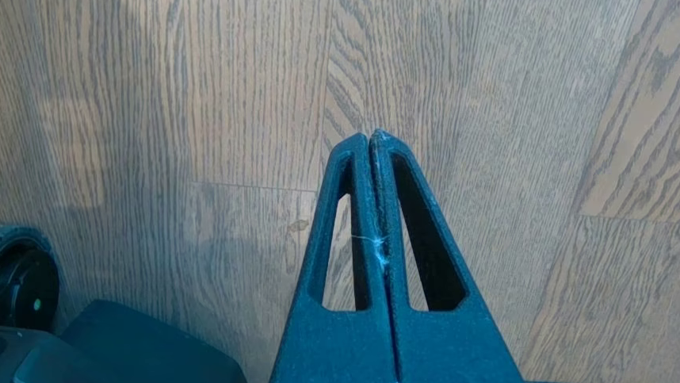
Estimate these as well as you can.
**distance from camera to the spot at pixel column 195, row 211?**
About 51.2 cm

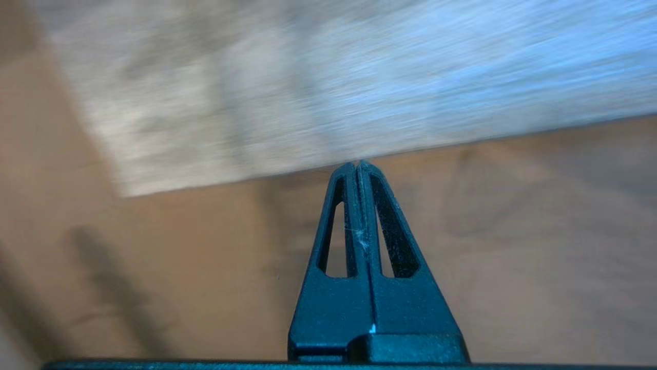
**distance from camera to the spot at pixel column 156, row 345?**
About 57.8 cm

